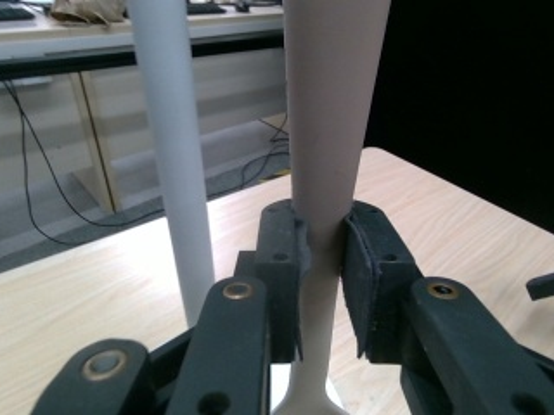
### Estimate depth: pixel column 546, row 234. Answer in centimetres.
Around 55.8 cm.

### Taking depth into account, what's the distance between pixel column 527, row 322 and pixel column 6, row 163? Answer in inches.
The distance is about 56.1 in.

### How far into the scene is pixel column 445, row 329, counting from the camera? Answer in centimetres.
That's 6.0 cm.

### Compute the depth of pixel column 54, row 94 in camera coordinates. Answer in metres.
Close to 1.204 m.

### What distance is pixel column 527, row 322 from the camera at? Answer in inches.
I'd estimate 16.5 in.

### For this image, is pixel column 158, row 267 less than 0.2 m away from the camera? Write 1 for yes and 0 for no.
0

